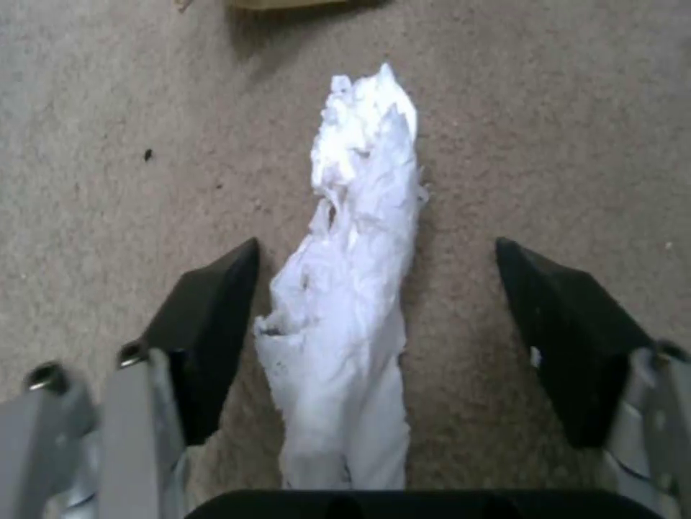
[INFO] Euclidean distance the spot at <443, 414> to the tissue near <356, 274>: 45mm
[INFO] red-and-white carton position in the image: not in view
